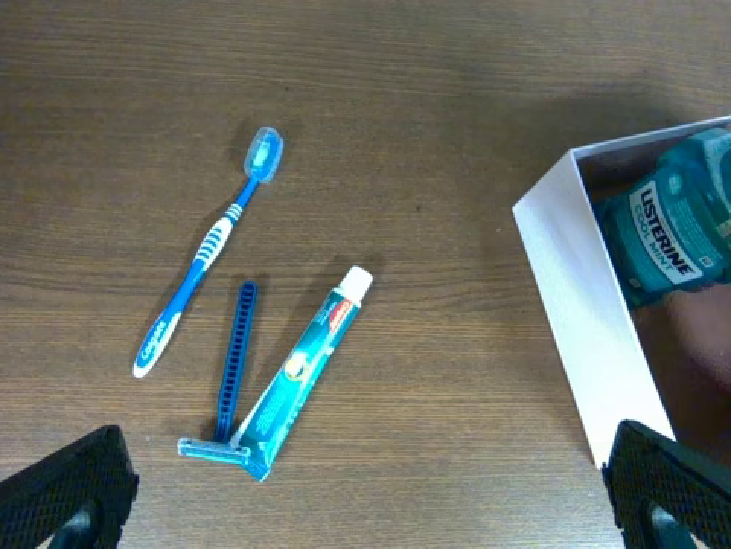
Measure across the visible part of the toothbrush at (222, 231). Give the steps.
Actual size ≈ 18.3 cm
Opposite edges: (143, 376), (277, 132)
Size in pixels = √((277 - 143)² + (376 - 132)²) = 278 px
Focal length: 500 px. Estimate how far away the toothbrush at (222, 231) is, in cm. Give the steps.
Depth = focal length · actual size / size in pixels = 500 · 18.3 / 278 = 32.9 cm
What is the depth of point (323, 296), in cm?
34.1
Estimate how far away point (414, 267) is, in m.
0.351
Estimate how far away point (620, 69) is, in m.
0.404
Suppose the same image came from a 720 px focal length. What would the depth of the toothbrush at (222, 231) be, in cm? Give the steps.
Depth = focal length · actual size / size in pixels = 720 · 18.3 / 278 = 47.4 cm
